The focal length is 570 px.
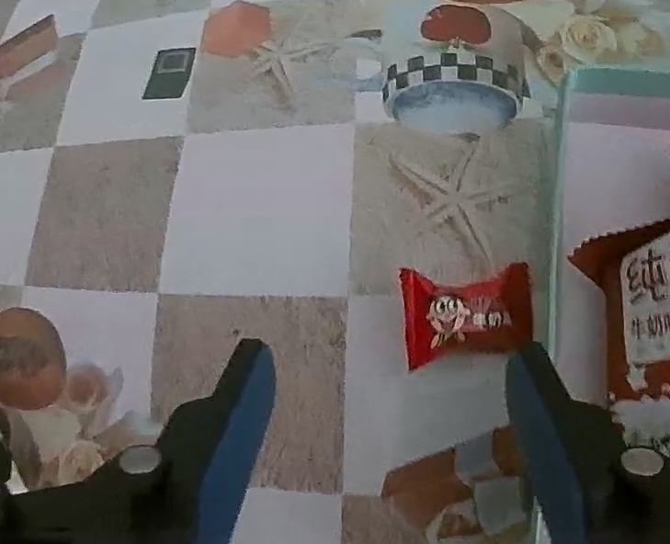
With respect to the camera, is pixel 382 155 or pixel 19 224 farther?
pixel 19 224

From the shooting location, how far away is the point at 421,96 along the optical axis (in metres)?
0.190

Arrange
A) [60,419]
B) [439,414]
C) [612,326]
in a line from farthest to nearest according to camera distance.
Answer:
[60,419] > [439,414] > [612,326]

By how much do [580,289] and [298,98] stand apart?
11.9 cm

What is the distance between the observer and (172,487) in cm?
7.9

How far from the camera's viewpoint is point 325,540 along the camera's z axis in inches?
6.24

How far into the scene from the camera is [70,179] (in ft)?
0.700

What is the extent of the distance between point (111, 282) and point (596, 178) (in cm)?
17.1

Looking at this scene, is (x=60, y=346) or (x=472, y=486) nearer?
(x=472, y=486)

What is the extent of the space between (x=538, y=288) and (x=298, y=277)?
0.248ft

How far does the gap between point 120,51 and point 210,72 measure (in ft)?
0.172

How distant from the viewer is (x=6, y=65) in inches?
9.63

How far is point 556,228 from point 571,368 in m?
0.043

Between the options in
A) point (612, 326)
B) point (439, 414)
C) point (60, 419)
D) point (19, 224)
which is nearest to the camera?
point (612, 326)

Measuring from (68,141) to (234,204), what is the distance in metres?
0.089

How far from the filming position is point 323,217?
0.186m

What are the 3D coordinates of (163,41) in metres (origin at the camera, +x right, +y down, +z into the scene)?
(-0.076, -0.097, 0.223)

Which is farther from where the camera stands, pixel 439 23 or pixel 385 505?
pixel 439 23

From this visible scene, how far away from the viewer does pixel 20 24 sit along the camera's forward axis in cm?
25.2

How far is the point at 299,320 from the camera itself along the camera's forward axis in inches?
7.03

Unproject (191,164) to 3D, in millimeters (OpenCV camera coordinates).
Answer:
(-53, -39, 202)

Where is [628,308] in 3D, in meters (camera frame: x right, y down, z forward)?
(0.077, 0.011, 0.135)

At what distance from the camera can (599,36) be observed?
182mm
